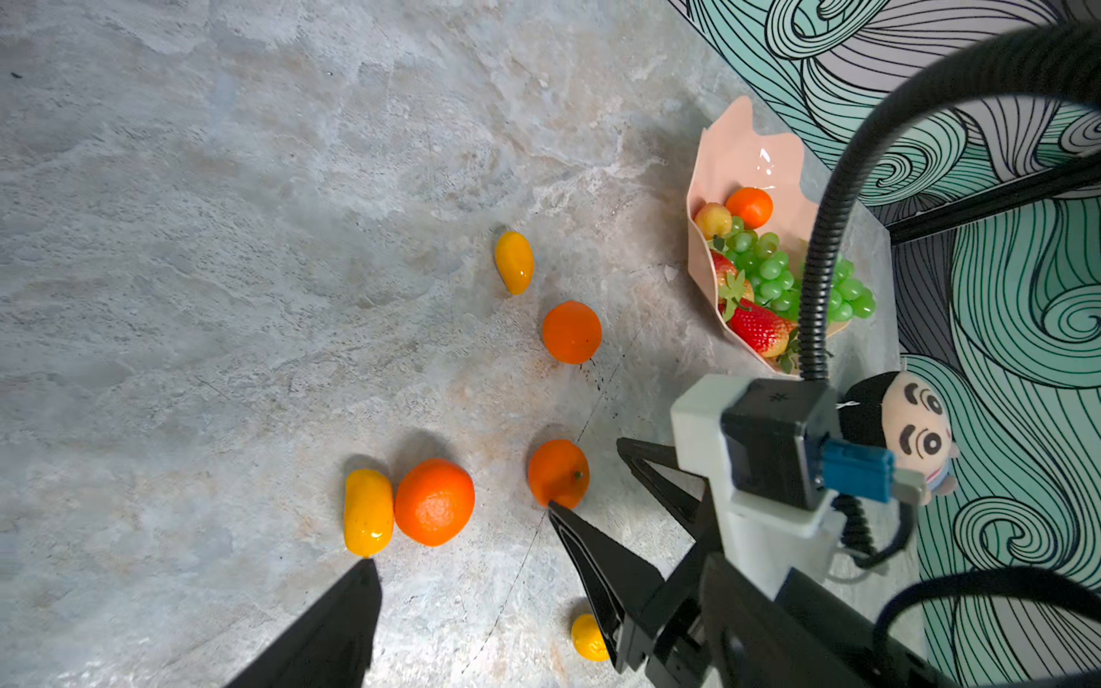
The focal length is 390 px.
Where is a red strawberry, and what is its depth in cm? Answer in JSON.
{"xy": [754, 323], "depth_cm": 33.1}
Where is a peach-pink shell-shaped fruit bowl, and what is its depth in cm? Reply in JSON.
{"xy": [740, 159], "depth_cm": 39.6}
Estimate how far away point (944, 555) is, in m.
0.582
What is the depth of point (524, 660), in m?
0.241
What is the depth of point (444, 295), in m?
0.248
